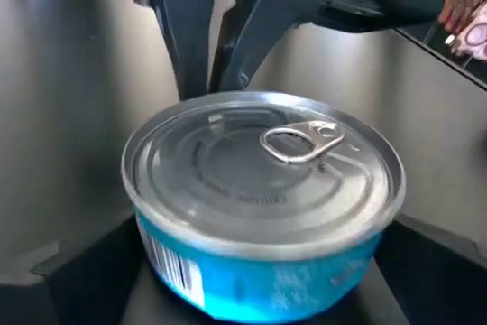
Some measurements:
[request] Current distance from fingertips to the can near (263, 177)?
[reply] Around 3 cm.
